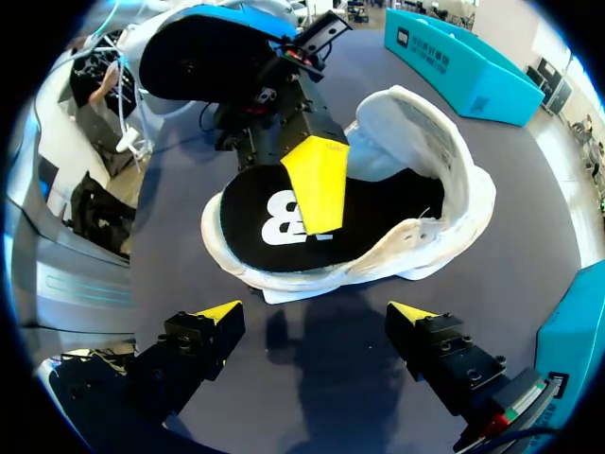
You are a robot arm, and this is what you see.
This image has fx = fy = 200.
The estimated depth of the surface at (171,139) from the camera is 31 centimeters.
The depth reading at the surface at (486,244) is 19 centimeters.
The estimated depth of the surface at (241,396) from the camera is 16 centimeters.
